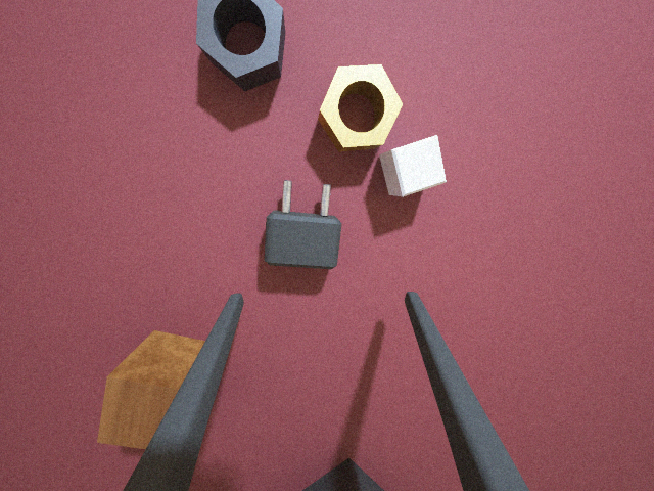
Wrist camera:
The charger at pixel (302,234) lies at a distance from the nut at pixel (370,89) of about 2.9 inches.
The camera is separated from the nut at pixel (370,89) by 4.6 inches.
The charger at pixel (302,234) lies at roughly 4.8 inches from the camera.
